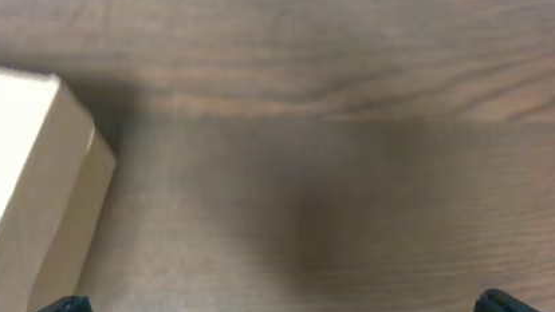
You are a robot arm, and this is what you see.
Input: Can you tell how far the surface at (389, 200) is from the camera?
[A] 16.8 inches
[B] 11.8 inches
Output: B
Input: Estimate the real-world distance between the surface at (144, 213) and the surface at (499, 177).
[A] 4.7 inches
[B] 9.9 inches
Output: B
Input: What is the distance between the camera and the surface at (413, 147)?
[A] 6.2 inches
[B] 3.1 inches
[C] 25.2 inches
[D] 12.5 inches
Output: D
